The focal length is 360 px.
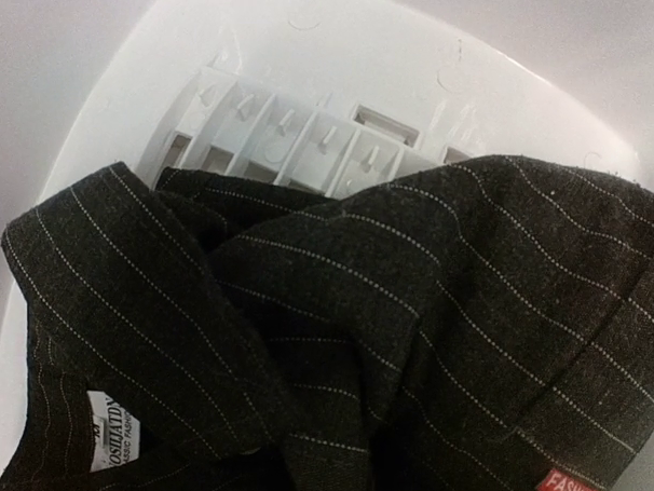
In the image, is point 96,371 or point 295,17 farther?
point 295,17

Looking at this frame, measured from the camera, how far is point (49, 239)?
0.248 feet

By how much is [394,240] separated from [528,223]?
0.128ft

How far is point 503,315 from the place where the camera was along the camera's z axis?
84mm

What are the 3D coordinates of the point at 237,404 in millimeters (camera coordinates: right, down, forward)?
(-19, 34, 71)

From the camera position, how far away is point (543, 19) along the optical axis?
0.300 ft

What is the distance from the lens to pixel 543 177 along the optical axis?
0.092 meters

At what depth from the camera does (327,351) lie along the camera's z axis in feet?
0.260

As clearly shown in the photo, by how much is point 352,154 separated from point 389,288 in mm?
49

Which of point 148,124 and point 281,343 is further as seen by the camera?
point 148,124

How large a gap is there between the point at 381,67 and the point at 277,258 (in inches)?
3.03

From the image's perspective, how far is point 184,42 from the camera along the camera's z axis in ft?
0.378

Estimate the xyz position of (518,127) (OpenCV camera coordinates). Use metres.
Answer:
(0.069, -0.043, 0.116)

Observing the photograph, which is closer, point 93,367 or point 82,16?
point 93,367

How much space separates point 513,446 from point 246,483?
0.063 meters

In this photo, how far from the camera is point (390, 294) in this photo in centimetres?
8.2

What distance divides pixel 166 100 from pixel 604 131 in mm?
173

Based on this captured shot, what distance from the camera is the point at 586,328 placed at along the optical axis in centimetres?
7.5

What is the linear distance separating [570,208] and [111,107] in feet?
0.513

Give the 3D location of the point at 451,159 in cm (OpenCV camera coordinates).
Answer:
(4.1, -2.9, 11.3)

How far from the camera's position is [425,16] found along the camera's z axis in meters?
0.116
